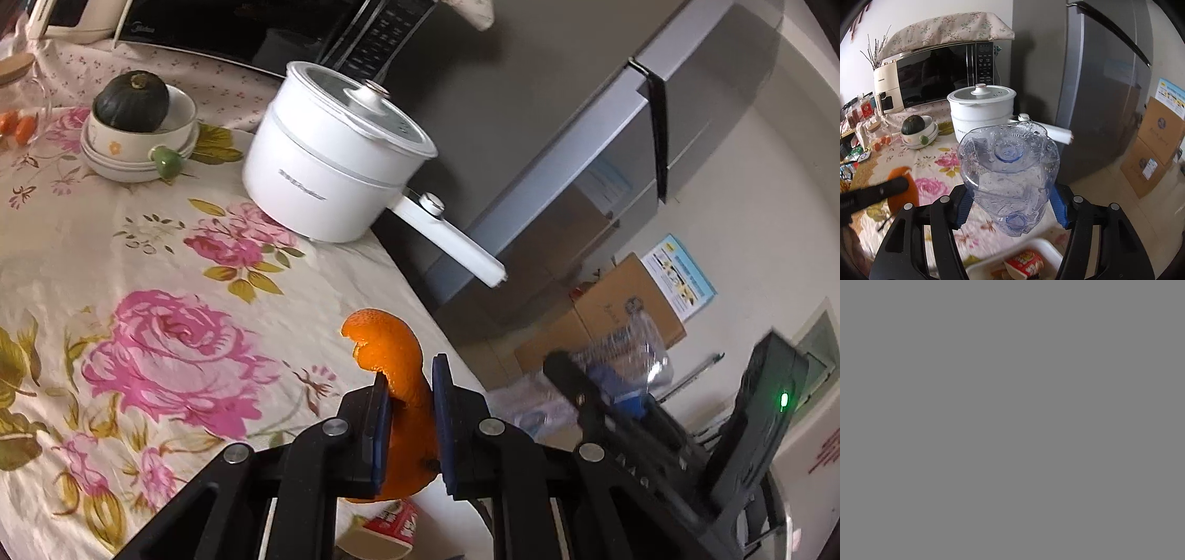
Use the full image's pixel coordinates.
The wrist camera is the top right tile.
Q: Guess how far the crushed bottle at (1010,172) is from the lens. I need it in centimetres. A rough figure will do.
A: Looks like 8 cm.
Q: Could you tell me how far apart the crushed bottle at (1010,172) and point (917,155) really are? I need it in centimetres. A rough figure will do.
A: 47 cm
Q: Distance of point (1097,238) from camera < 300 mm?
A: no
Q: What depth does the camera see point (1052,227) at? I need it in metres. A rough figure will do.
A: Point (1052,227) sits about 0.24 m away.
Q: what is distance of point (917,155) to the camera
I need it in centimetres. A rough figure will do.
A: It's 39 cm away.
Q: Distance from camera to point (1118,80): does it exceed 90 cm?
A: no
